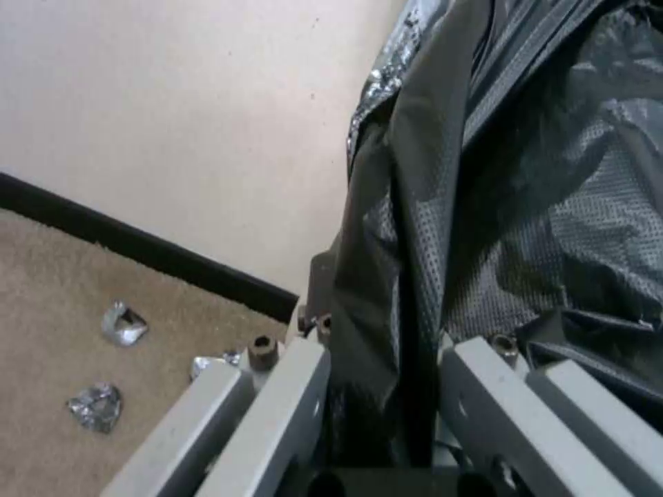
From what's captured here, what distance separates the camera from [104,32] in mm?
425

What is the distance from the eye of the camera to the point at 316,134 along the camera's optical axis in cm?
47.4

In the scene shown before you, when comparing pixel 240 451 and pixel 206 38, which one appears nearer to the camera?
pixel 240 451

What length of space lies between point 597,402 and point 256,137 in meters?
0.464

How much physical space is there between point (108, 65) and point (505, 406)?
1.784 ft

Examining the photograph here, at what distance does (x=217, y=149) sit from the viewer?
49.6 centimetres

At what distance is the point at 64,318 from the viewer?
0.499m

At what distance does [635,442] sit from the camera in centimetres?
6.7

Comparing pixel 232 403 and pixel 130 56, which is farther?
pixel 130 56

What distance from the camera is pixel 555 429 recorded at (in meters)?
0.067

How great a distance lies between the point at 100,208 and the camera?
0.564 metres

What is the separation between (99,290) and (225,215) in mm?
222

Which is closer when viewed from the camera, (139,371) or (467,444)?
(467,444)

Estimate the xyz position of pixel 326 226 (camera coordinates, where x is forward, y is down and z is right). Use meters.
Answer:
(0.555, -0.032, -0.006)

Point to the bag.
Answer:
[483,206]

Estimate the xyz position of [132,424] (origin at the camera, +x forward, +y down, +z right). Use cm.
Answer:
(45.9, 17.7, -27.1)

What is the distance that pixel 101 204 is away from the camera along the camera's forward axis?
0.561 m

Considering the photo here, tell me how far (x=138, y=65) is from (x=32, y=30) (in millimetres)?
133
